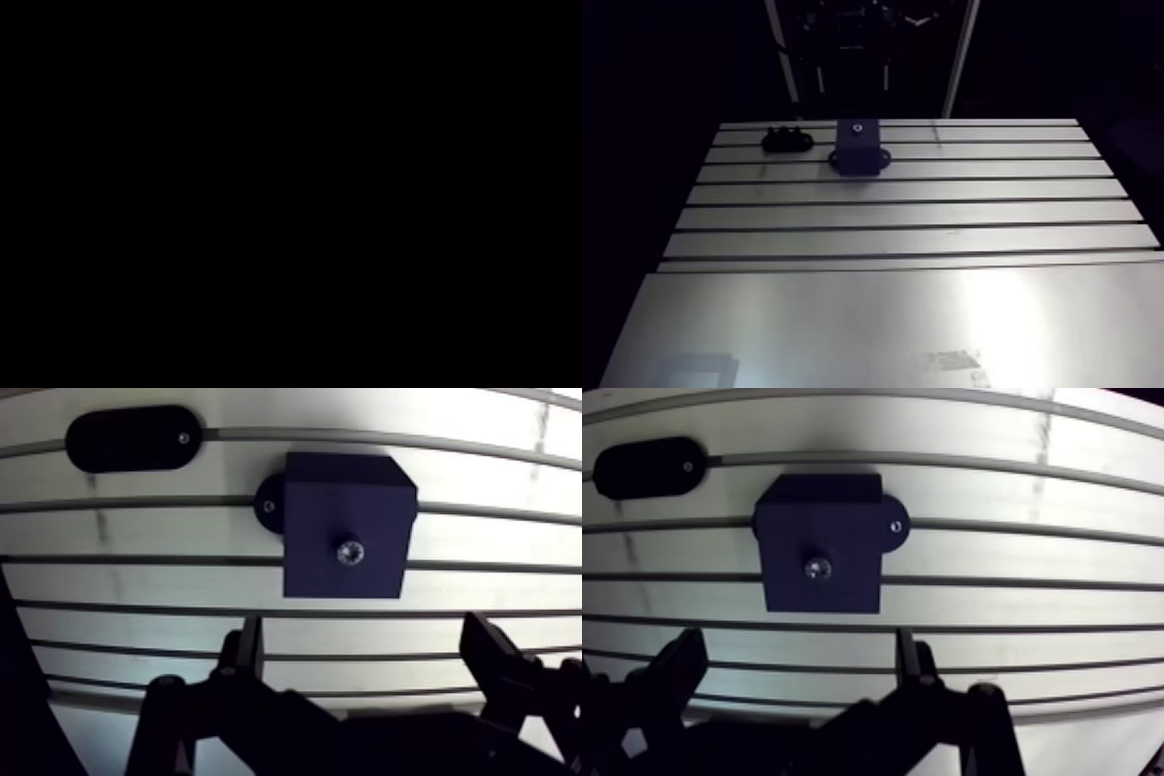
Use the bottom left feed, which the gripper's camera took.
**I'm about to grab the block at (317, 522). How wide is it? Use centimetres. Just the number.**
7.6

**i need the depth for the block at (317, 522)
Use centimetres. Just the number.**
22.9

